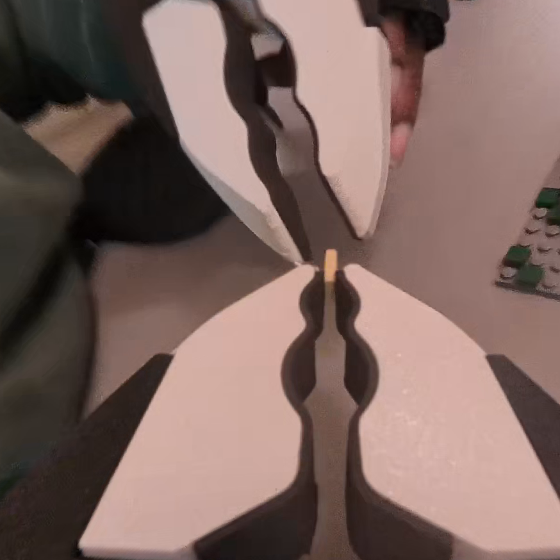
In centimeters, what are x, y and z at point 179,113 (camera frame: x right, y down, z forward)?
(-3.0, -5.2, 17.0)

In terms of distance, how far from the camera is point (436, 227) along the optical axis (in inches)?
9.12

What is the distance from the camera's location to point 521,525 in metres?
0.06

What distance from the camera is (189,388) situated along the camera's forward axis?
0.292 ft

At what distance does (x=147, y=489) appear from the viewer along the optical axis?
7.2 centimetres

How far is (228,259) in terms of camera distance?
29.1 cm

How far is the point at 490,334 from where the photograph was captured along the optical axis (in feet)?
0.60

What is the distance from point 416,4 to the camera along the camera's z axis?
0.17m

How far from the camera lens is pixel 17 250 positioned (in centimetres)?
28.2

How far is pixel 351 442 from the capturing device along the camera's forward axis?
7.6 cm

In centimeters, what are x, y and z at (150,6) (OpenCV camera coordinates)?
(-3.9, -8.6, 17.3)
